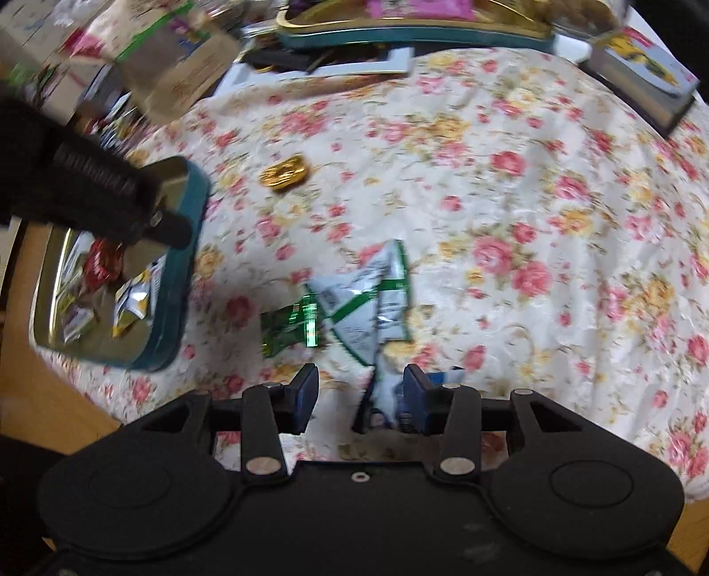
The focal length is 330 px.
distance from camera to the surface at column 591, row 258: 17.6 cm
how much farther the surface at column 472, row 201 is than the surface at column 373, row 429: 2.9 cm
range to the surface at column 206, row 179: 27.7 cm
